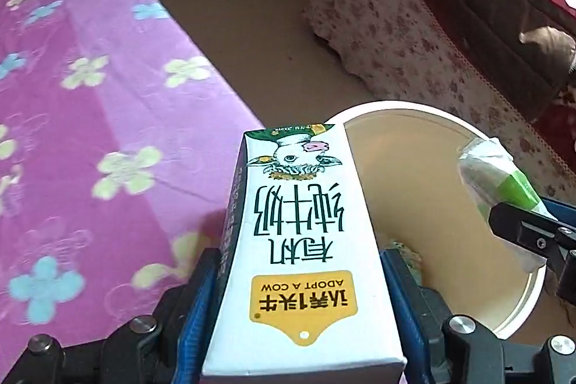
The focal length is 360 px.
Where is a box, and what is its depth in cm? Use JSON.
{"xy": [303, 337], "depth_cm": 7.4}
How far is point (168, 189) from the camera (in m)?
0.185
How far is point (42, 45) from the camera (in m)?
0.246
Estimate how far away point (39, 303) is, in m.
0.135
